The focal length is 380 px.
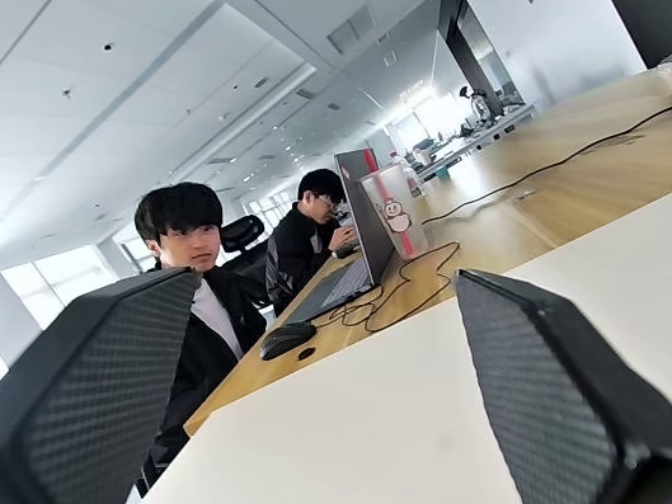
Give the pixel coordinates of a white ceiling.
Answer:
(181, 10)

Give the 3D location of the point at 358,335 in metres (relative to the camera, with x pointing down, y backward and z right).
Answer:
(0.129, -0.588, 0.035)

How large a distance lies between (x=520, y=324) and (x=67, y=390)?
0.242ft

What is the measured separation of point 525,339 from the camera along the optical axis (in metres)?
0.068

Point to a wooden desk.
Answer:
(586, 175)

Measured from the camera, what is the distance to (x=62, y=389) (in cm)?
5.5

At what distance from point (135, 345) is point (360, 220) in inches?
26.87

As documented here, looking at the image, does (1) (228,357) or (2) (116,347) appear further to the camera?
(1) (228,357)

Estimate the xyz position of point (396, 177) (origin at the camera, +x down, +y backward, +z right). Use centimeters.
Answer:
(-14.4, -73.9, 11.7)

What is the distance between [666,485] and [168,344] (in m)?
0.085

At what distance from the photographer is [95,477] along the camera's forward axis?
6.1 centimetres

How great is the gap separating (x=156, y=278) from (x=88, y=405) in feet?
0.092

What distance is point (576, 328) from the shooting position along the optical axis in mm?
63

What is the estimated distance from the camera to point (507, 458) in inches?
3.09

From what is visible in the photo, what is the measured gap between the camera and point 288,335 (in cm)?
73.1

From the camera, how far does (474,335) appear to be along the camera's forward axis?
91mm

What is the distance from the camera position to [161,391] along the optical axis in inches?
3.14

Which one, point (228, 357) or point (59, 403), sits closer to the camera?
point (59, 403)
